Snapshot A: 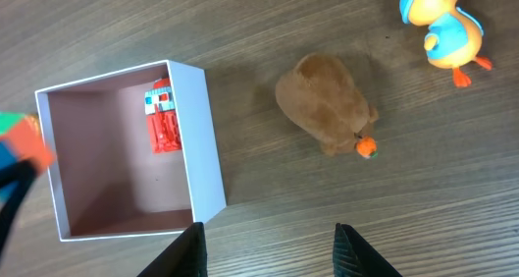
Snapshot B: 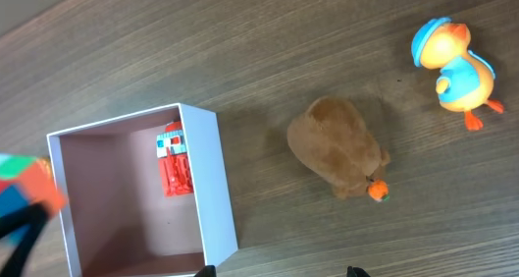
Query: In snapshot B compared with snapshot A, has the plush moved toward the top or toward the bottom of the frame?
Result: toward the bottom
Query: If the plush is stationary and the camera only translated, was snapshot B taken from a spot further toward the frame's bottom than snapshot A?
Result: no
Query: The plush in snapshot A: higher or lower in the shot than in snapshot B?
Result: higher
